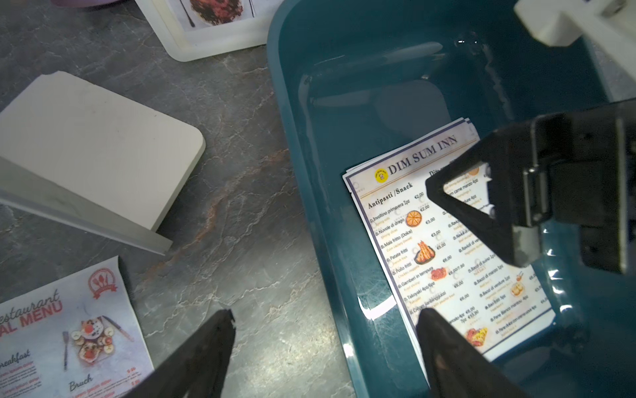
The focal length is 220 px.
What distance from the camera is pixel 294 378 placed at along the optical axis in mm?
197

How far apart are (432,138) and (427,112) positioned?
25mm

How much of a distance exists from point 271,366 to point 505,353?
0.712 feet

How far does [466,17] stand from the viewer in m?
0.223

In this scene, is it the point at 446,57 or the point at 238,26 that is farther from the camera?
the point at 446,57

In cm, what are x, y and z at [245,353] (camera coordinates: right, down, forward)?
(-6.6, 12.9, 19.5)

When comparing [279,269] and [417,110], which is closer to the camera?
[279,269]

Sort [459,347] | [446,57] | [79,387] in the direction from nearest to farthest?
[459,347] → [79,387] → [446,57]

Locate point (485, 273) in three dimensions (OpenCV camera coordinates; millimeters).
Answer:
(157, 69, 214)

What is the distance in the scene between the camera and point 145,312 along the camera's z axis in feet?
0.625

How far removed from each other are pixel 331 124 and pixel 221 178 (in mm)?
116

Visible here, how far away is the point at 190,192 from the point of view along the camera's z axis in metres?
0.204

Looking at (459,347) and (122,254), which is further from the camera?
(122,254)

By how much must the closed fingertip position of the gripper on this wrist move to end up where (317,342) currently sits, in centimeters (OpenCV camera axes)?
(-0.3, 7.4, 10.6)

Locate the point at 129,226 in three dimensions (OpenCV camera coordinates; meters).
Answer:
(-0.117, 0.017, 0.137)

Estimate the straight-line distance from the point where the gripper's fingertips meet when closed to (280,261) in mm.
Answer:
116

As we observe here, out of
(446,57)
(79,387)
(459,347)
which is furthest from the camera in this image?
(446,57)

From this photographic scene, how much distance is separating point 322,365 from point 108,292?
19.2cm

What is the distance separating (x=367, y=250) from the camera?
0.209 m

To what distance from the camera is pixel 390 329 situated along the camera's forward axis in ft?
0.670

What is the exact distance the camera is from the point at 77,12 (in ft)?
0.685

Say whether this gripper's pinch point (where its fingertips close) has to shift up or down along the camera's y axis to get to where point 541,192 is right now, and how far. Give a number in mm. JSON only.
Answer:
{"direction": "up", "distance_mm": 52}

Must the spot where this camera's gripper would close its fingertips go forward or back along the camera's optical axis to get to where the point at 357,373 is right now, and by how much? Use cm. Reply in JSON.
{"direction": "forward", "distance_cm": 4.6}

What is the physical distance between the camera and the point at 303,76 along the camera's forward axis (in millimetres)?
215

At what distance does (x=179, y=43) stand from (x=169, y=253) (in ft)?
0.574

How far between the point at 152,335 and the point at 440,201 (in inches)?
9.98

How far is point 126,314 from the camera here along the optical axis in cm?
18.7
